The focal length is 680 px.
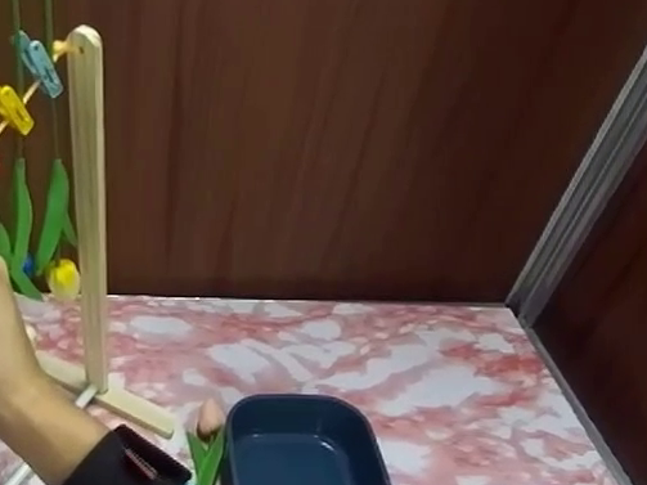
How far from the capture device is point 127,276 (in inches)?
38.41

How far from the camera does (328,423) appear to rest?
0.781m

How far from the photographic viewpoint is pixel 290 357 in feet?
3.062

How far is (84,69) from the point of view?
0.521 metres

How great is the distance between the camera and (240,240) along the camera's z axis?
0.983m

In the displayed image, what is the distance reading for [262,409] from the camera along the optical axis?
779 mm

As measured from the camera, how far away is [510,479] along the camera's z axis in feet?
2.804

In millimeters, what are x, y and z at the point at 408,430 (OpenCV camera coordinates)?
(101, 233, 875)

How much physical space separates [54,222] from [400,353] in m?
0.563

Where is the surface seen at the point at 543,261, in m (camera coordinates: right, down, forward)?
(0.305, 0.032, 1.104)

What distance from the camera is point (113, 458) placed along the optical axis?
337 mm

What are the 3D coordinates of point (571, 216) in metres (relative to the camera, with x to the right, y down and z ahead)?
(0.325, -0.030, 1.061)

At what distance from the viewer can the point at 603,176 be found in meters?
1.025
